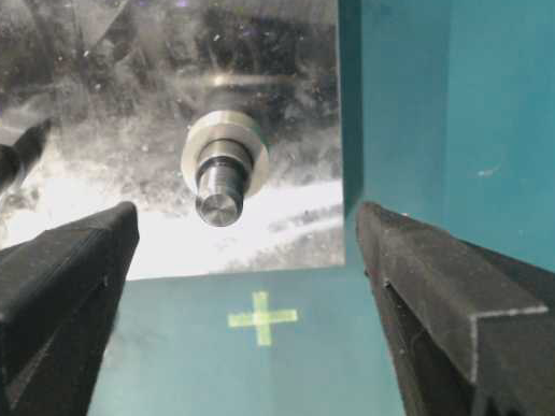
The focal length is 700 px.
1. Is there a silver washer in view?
yes
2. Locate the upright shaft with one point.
(218, 201)
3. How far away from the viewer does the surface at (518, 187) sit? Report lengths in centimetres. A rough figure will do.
about 25 centimetres
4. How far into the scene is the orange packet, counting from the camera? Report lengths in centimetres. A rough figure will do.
I can't find the orange packet in this picture.
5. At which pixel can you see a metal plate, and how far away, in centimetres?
(132, 34), 20 centimetres
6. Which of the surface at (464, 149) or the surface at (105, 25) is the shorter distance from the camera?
the surface at (105, 25)
